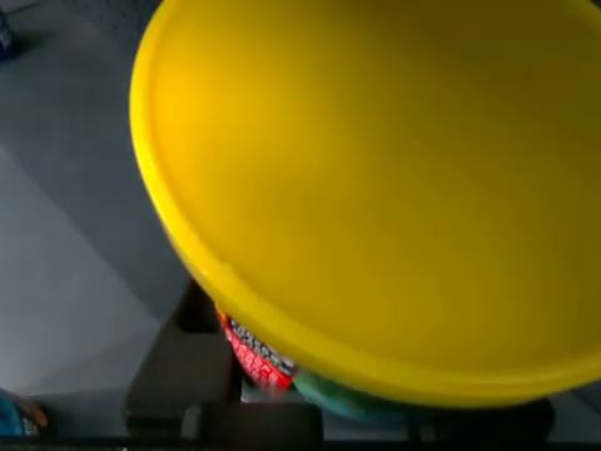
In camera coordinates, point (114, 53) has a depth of 16.4 inches.
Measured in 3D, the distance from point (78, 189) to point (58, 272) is 2.9 inches.
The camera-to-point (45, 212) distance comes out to 11.6 inches.
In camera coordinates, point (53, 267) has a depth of 10.6 inches.
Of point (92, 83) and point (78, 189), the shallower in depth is point (78, 189).
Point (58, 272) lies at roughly 10.5 inches from the camera.
